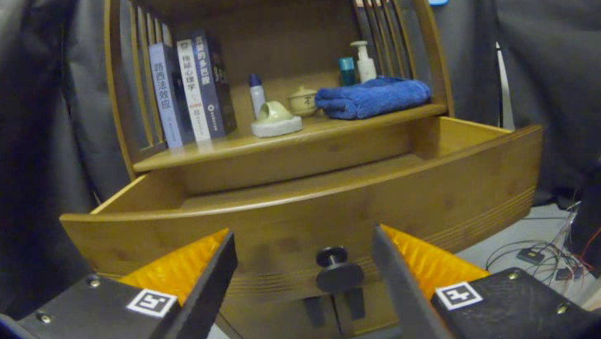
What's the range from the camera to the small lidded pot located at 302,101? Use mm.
600 mm
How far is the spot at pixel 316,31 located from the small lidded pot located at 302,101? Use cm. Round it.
27 cm
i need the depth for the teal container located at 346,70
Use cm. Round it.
64 cm
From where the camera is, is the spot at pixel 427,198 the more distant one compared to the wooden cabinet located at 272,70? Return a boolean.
false
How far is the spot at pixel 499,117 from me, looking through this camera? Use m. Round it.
0.98 m
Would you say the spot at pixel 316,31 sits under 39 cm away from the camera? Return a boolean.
false
